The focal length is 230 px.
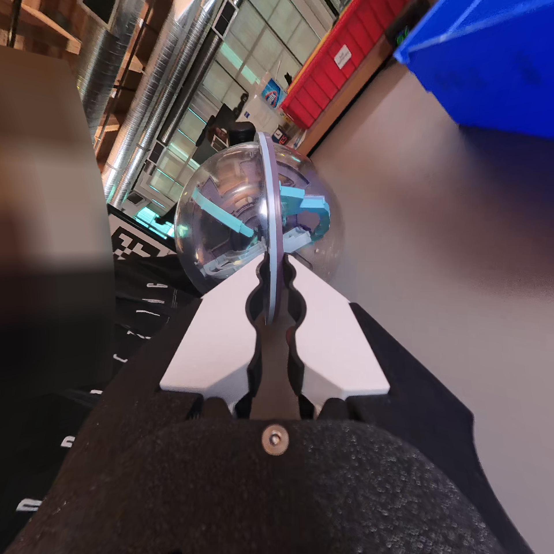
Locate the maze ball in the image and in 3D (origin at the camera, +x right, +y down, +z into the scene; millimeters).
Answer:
[224,215], at (-34, -39, 150)

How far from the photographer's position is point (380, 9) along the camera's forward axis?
1.921ft

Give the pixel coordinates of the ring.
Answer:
[271, 204]

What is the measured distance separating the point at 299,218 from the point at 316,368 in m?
0.11

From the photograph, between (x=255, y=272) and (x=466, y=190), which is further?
(x=466, y=190)

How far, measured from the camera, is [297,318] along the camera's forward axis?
10.7 centimetres

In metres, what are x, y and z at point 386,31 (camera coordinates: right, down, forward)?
(0.244, -0.546, 0.517)

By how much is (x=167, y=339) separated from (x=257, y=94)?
1.25m

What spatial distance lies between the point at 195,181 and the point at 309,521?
179mm

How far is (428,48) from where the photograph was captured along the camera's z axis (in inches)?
7.17

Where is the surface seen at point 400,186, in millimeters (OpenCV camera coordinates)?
(151, -110, 283)

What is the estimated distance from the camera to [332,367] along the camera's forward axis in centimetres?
6.9

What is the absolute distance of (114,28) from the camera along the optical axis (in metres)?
2.51

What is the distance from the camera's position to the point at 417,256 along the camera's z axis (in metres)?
0.21

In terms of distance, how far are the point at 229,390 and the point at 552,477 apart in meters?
0.14

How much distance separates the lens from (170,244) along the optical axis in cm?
90.4

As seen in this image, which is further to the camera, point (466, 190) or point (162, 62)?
point (162, 62)

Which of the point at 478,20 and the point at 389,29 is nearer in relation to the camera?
the point at 478,20

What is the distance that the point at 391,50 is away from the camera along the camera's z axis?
0.58 meters

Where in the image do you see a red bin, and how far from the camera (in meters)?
(329, 78), 0.656 meters
